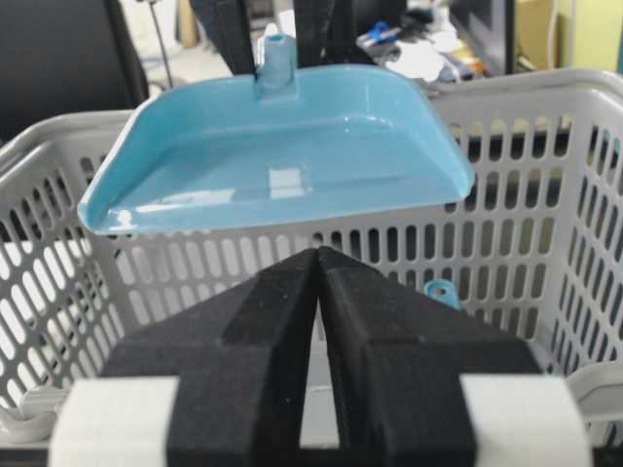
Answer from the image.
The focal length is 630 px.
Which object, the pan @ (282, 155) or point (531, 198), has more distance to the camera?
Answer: Point (531, 198)
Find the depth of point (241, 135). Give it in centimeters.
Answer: 30.5 cm
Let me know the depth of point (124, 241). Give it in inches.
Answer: 17.8 in
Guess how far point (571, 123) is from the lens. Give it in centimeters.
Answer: 39.9 cm
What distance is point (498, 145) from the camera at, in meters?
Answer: 0.412 m
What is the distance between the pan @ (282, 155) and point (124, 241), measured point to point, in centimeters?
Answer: 21.2 cm
